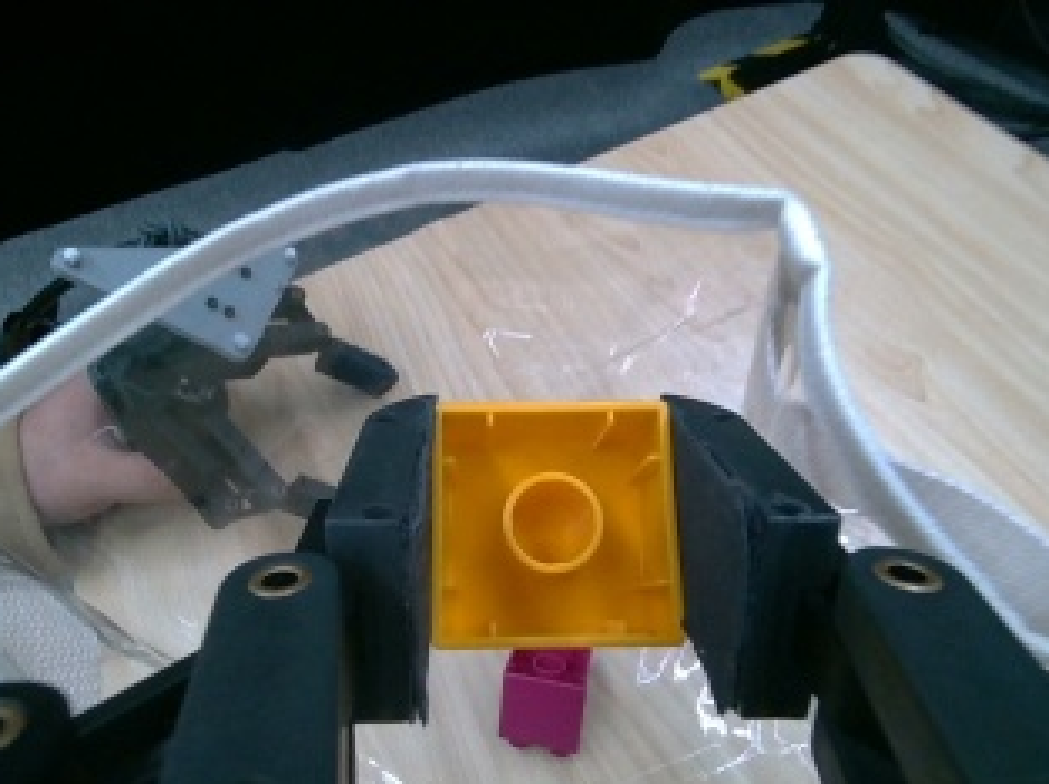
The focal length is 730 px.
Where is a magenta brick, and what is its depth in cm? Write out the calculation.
Position in the image: (547, 695)
Opposite edges: (504, 695), (584, 705)
Size in the image = sqrt((584 - 504)**2 + (705 - 695)**2) = 81 px
Real size ~ 3.1 cm
Distance from the camera = focal length * real size / size in the image = 730 * 3.1 / 81 = 27.9 cm
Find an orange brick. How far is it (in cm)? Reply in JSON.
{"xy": [551, 520], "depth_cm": 9.8}
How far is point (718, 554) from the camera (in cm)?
8.0
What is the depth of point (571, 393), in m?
0.382
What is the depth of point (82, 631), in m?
0.186
